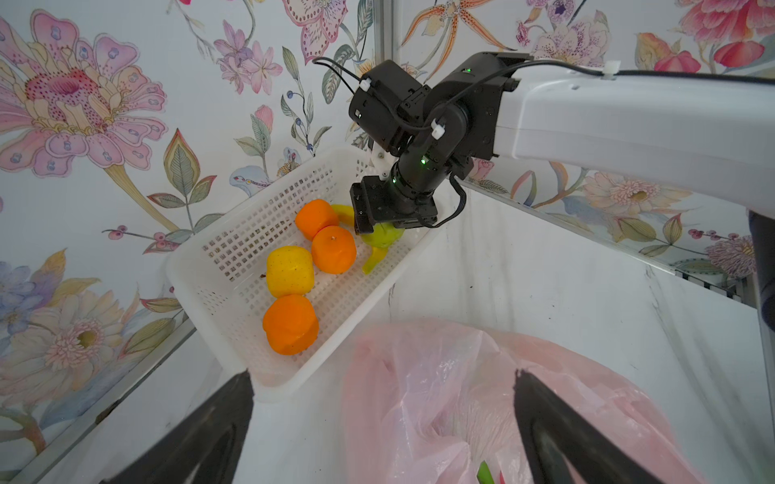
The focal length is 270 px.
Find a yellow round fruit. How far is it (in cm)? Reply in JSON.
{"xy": [289, 271], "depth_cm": 39.0}
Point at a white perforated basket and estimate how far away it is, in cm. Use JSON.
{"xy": [251, 226], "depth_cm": 44.0}
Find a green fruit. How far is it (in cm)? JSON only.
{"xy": [384, 238], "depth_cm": 41.7}
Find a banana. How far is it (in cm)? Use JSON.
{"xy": [374, 261], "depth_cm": 45.1}
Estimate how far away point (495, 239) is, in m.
0.51
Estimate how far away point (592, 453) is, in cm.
6.2
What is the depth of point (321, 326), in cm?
40.7
